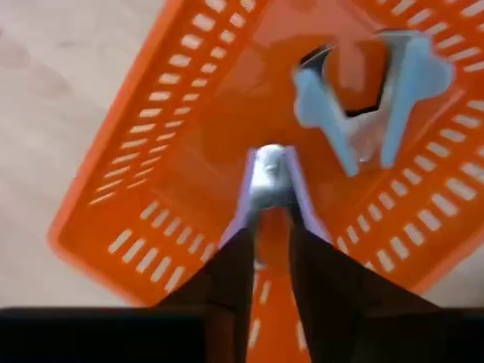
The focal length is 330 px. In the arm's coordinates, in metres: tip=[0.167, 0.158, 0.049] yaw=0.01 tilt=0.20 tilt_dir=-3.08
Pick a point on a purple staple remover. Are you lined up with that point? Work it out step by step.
Purple staple remover: pixel (269, 182)
Spot straight below the gripper: (282, 179)
Error right in the picture ~ -0.003 m
Error up in the picture ~ 0.014 m
Picture right, in the arm's axes = (cos(yaw), sin(yaw)) = (cos(0.01), sin(0.01)) = (1.000, 0.010)
Picture up, in the arm's axes = (-sin(yaw), cos(yaw)) = (-0.010, 1.000)
Move = error right * picture right + error up * picture up = -0.003 * (1.000, 0.010) + 0.014 * (-0.010, 1.000) = (-0.003, 0.014) m
New position = tip + move = (0.167, 0.158) + (-0.003, 0.014) = (0.164, 0.172) m
Distance to move = sqrt((-0.003)**2 + 0.014**2) = 0.014 m
Lined up (within 0.02 m)? 0.014 < 0.02, so yes
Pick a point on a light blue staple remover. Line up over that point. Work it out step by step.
Light blue staple remover: pixel (402, 102)
Spot straight below the gripper: (282, 179)
Error right in the picture ~ 0.045 m
Error up in the picture ~ 0.041 m
Picture right, in the arm's axes = (cos(yaw), sin(yaw)) = (cos(0.01), sin(0.01)) = (1.000, 0.010)
Picture up, in the arm's axes = (-sin(yaw), cos(yaw)) = (-0.010, 1.000)
Move = error right * picture right + error up * picture up = 0.045 * (1.000, 0.010) + 0.041 * (-0.010, 1.000) = (0.045, 0.041) m
New position = tip + move = (0.167, 0.158) + (0.045, 0.041) = (0.212, 0.199) m
Distance to move = sqrt(0.045**2 + 0.041**2) = 0.061 m
Lined up already (within 0.02 m)? 0.061 >= 0.02, so no
